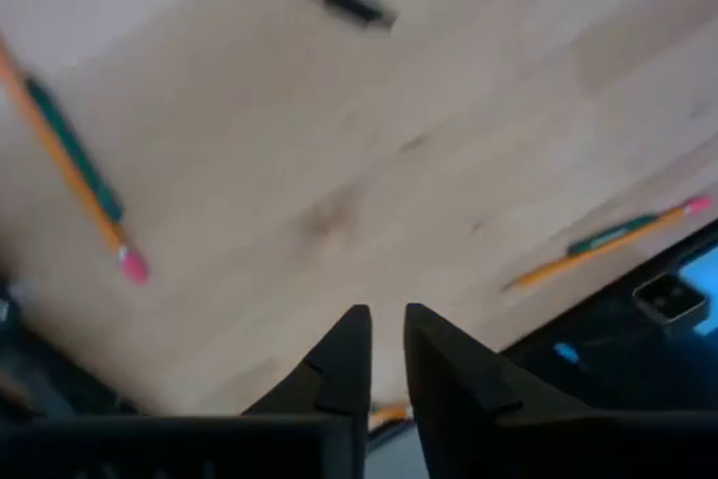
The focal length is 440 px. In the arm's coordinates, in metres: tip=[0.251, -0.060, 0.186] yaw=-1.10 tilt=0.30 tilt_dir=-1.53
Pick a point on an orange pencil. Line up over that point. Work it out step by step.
Orange pencil: pixel (67, 164)
Spot straight below the gripper: (276, 144)
Gap right in the image ≈ -0.121 m
Gap up in the image ≈ -0.005 m
Image right, in the arm's axes = (cos(yaw), sin(yaw)) = (cos(-1.10), sin(-1.10)) = (0.454, -0.891)
Image up, in the arm's axes = (-sin(yaw), cos(yaw)) = (0.891, 0.454)
Move = gap right × image right + gap up × image up = -0.121 × (0.454, -0.891) + (-0.005) × (0.891, 0.454) = (-0.059, 0.106) m
Goal = tip + move = (0.251, -0.060) + (-0.059, 0.106) = (0.192, 0.046) m
Distance to move = √((-0.059)² + 0.106²) = 0.121 m
Lined up before the move (within 0.02 m)? 0.121 ≥ 0.02, so no
